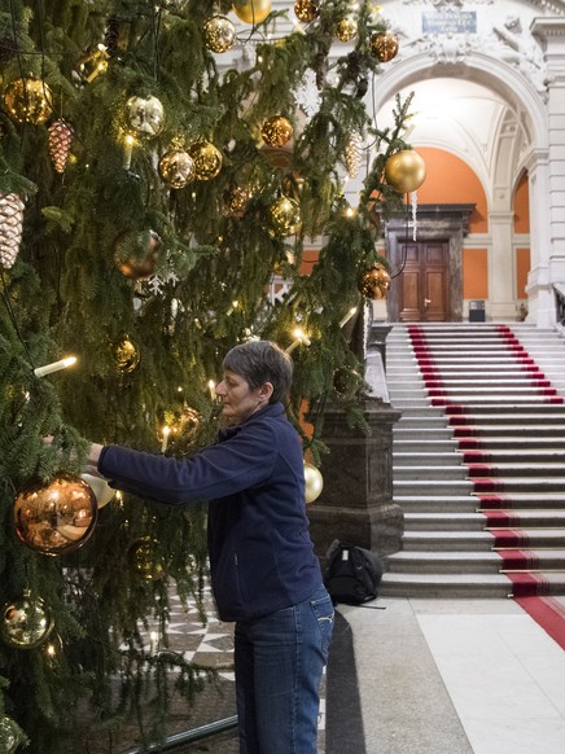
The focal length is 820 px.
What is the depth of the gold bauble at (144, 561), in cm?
279.9
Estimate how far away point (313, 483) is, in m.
3.52
